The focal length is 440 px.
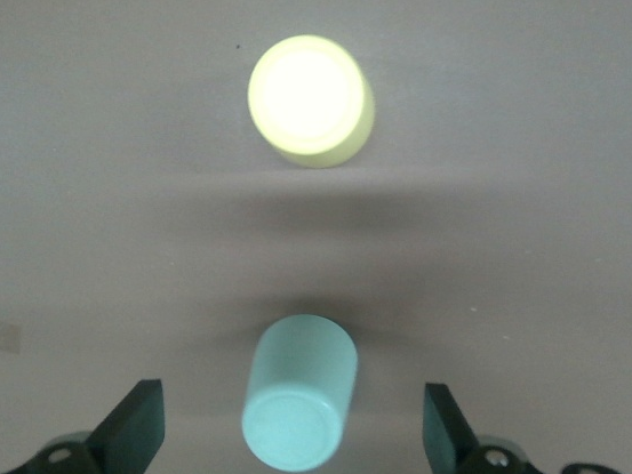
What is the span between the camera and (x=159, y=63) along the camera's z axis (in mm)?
293

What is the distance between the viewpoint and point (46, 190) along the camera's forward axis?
31.5cm

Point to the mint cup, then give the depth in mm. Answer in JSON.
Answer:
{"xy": [298, 408], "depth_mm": 243}

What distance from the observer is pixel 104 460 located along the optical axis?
0.11 metres

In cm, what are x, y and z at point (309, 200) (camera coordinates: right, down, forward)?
(-0.4, -2.5, 30.4)

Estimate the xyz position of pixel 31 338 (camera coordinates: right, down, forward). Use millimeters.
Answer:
(-215, 77, 338)

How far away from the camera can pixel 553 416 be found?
12.69 inches

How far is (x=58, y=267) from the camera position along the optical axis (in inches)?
12.81

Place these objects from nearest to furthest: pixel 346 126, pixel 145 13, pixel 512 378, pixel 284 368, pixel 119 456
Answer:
pixel 119 456 < pixel 346 126 < pixel 284 368 < pixel 145 13 < pixel 512 378

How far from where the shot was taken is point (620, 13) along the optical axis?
0.880ft

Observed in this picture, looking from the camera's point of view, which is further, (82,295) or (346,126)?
(82,295)

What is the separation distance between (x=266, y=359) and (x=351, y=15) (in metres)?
0.23

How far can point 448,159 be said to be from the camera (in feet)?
0.96

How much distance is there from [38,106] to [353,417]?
0.32m

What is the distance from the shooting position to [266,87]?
0.695ft

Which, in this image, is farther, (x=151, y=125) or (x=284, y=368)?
(x=151, y=125)

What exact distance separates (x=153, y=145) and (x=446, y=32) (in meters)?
0.21

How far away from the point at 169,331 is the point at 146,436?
0.20m
